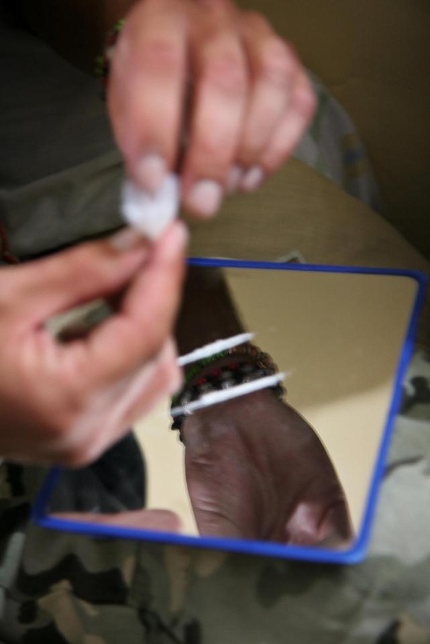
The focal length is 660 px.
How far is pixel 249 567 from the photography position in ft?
1.25

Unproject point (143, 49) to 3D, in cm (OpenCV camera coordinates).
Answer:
(-3, -11, 27)

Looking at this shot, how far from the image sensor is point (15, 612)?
41cm

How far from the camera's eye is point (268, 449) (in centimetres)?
46

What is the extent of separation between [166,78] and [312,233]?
311mm

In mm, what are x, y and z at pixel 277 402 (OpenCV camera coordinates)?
(45, 58, 477)

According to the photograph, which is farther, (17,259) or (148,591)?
(17,259)

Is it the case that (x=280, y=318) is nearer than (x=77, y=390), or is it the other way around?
(x=77, y=390)

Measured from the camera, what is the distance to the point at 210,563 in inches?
15.2

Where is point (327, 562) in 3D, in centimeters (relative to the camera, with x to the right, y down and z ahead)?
(6, 13, 37)

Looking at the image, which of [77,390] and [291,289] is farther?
[291,289]

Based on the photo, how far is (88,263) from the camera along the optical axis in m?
0.26

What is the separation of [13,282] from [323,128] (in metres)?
0.45

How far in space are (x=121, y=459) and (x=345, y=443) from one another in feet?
0.49

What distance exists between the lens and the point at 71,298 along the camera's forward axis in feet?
0.88

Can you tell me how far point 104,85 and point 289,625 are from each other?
359 millimetres

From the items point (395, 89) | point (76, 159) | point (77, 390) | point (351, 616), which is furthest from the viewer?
point (395, 89)

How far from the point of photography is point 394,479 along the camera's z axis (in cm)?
40

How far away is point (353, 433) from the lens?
436mm

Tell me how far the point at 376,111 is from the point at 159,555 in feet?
1.58

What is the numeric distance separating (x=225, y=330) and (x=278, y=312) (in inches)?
1.7

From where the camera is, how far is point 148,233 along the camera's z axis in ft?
0.92

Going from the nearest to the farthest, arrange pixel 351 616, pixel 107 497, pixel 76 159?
1. pixel 351 616
2. pixel 107 497
3. pixel 76 159
